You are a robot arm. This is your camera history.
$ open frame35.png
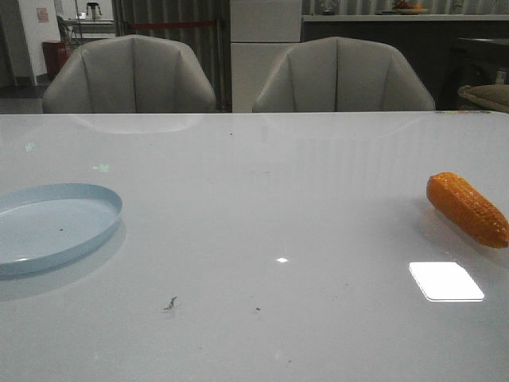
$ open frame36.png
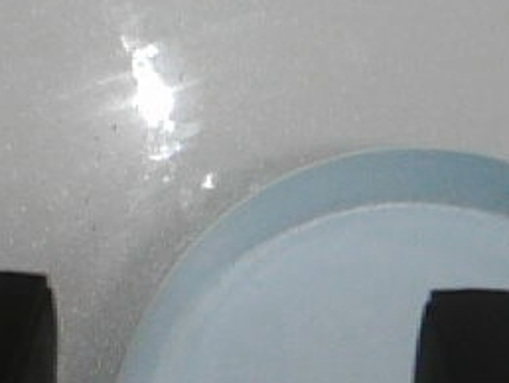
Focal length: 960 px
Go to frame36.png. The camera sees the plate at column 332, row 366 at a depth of 285 millimeters.
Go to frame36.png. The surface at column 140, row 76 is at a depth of 319 millimeters.
